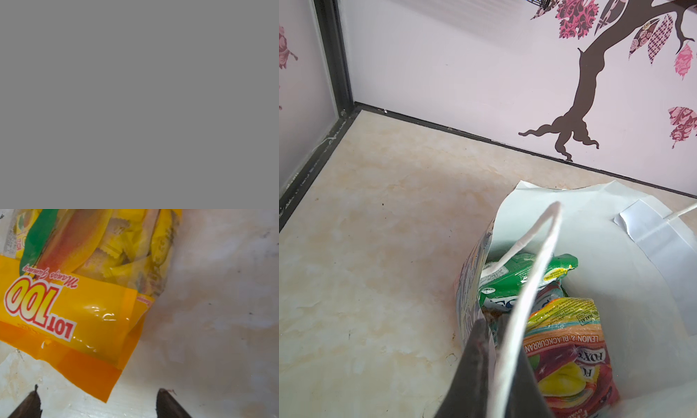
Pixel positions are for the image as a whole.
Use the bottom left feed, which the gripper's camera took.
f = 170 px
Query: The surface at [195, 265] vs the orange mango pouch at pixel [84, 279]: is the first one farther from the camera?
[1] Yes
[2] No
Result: [1]
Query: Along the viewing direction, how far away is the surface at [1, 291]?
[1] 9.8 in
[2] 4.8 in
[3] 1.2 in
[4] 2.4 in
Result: [2]
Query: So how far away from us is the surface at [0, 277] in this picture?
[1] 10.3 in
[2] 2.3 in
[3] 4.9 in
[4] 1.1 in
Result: [3]
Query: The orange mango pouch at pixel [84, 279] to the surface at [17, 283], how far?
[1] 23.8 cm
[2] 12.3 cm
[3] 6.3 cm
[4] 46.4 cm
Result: [3]
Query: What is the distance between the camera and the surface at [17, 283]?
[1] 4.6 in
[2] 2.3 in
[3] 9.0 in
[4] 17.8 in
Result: [1]
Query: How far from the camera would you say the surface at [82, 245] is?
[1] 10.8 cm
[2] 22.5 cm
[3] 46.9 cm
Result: [1]
